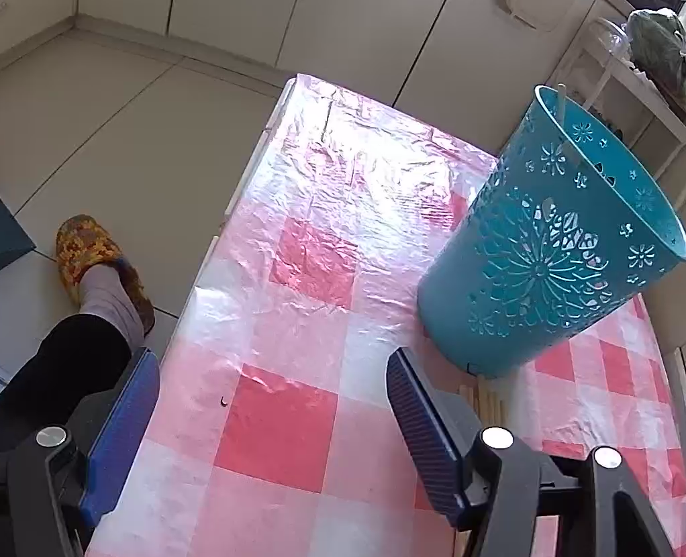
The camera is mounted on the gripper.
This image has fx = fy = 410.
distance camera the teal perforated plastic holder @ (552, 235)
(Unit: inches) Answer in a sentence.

It's about 7.2 inches away.

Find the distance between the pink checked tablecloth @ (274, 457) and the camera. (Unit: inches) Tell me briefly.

Somewhere near 7.4 inches.

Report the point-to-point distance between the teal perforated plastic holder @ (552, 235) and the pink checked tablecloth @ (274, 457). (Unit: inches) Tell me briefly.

Roughly 6.7 inches in a straight line.

